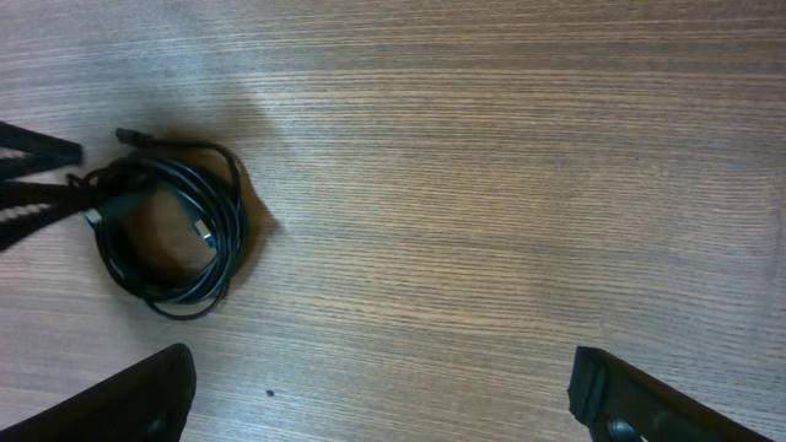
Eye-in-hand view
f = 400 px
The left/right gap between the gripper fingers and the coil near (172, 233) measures 14.8 centimeters left.
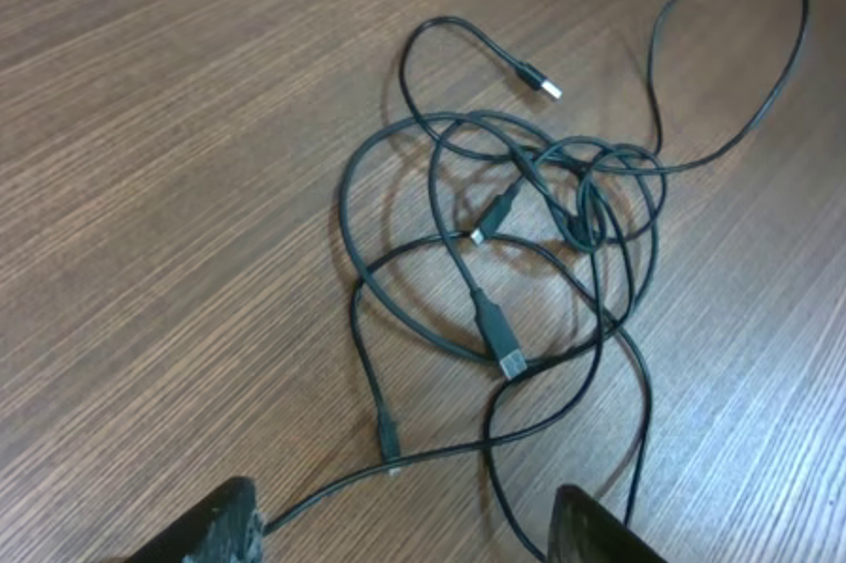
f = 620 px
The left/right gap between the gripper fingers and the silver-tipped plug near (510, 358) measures 5.0 centimeters right.
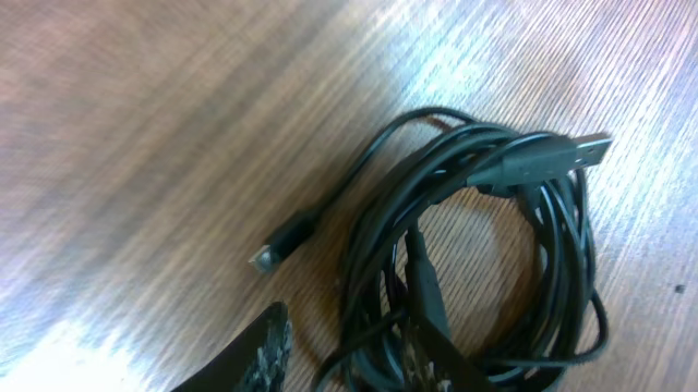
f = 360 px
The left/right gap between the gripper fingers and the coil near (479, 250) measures 5.4 centimeters right.
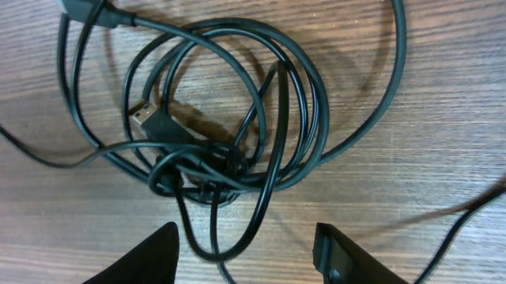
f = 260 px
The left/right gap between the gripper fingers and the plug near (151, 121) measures 5.2 centimeters left.
